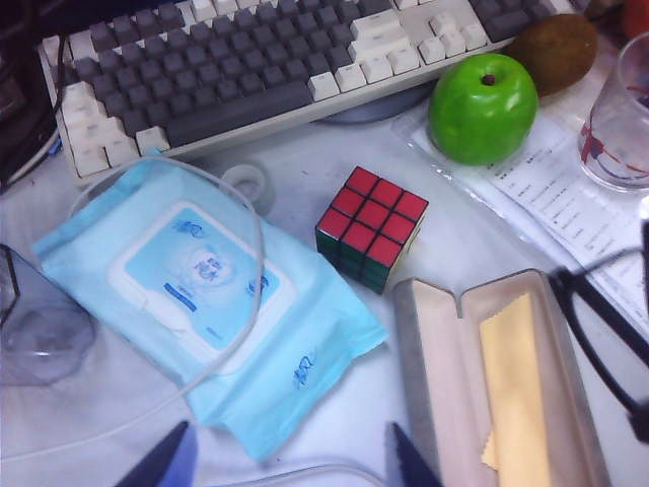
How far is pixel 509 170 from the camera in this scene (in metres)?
0.374

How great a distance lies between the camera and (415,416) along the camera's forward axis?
0.303 metres

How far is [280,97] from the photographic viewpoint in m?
0.368

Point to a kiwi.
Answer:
[553,52]

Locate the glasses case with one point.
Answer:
(436, 366)

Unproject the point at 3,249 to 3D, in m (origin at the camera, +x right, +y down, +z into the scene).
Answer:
(-0.185, 0.002, 0.259)

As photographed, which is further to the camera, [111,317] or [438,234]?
[438,234]

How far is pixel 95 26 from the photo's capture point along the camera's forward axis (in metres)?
0.380

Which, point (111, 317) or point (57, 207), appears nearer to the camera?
point (111, 317)

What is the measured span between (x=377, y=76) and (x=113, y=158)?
21.8 cm

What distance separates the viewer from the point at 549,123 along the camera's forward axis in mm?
387

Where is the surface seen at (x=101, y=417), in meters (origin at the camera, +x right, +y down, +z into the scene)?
(-0.158, 0.118, 0.315)

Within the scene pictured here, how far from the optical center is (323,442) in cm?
30.5

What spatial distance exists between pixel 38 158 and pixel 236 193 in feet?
0.615

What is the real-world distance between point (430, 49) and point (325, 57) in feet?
0.288

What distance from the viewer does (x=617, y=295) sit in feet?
1.086

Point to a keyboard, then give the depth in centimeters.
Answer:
(255,71), 37.6 centimeters

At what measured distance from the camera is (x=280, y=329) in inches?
11.59

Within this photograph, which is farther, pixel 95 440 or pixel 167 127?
pixel 167 127

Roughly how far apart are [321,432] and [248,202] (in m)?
0.165
